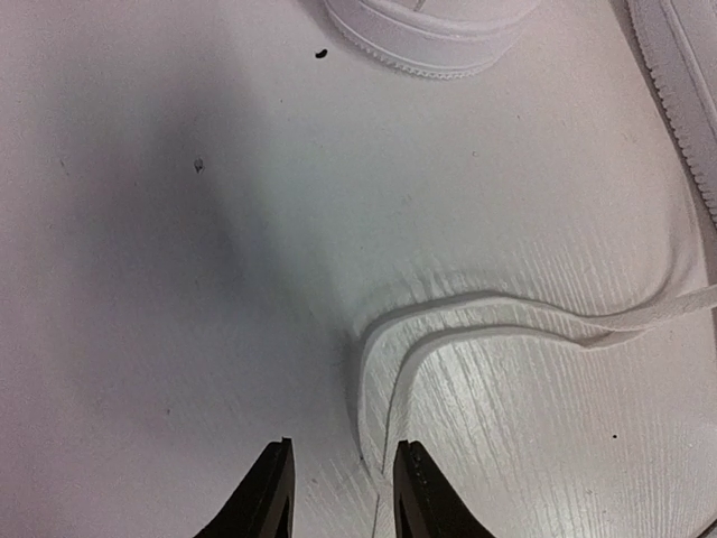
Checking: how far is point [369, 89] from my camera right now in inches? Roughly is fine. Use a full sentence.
Point [369, 89] lies at roughly 5 inches from the camera.
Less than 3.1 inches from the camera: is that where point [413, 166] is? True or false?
false
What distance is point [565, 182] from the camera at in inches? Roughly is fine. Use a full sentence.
From where the picture was taken, point [565, 182] is about 5 inches away.
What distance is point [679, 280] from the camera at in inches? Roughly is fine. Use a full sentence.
The distance from the camera to point [679, 280] comes out to 5 inches.
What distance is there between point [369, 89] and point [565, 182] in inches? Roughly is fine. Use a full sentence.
The 3D distance between point [369, 89] and point [565, 182] comes to 3 inches.
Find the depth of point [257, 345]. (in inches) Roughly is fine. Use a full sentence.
From where the picture was taken, point [257, 345] is about 5 inches away.
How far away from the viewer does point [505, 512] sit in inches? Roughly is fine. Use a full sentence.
From the lens, point [505, 512] is about 5 inches away.
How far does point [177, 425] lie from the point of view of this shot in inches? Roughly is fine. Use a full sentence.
From the lens, point [177, 425] is about 5 inches away.
